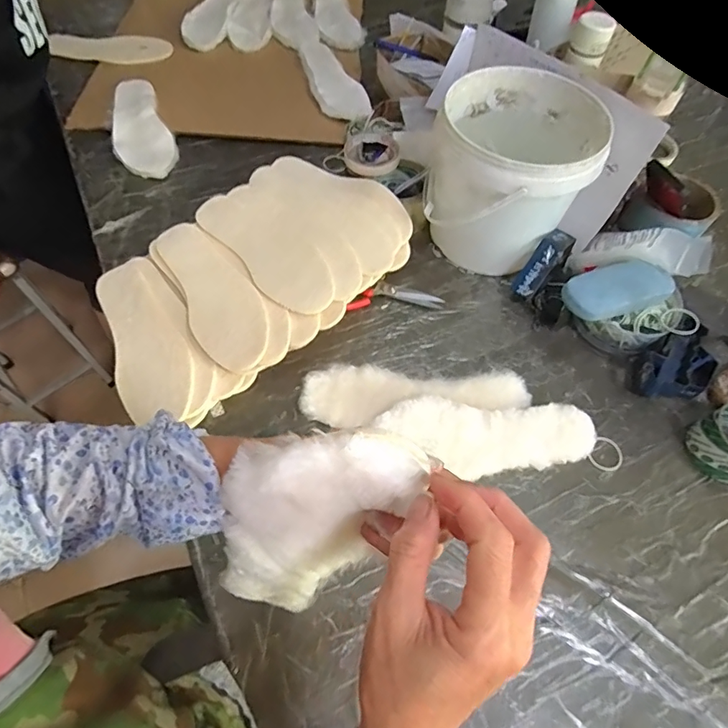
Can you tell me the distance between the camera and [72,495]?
0.290 m

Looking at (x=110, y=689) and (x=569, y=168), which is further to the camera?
(x=569, y=168)

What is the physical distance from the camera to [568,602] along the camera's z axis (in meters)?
0.478

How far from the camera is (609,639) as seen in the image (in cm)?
46.3

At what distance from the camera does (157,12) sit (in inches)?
39.03

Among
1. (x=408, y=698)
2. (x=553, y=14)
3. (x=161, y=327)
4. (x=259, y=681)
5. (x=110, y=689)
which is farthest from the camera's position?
(x=553, y=14)

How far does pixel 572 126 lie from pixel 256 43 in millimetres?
660

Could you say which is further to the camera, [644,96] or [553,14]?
[553,14]

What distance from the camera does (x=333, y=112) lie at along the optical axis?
857 mm

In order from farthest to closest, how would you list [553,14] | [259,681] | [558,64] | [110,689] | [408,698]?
[553,14]
[558,64]
[259,681]
[110,689]
[408,698]

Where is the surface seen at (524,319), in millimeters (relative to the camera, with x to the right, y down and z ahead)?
(225, -62, 661)

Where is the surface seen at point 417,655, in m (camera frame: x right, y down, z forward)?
(0.023, 0.127, 0.207)

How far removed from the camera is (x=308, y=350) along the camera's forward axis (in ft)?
2.006

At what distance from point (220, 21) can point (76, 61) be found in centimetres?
28.8

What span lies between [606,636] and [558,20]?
0.860 meters

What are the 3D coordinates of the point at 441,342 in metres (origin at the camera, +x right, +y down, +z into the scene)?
(0.105, -0.030, 0.638)

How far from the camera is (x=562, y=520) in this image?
20.68 inches

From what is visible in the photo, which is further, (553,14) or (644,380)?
(553,14)

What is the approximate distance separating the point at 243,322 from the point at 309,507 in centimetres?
34.3

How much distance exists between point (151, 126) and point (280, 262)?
40.8 cm

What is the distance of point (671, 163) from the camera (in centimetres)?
82.2

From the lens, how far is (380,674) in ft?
0.699

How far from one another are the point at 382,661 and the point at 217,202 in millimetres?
625
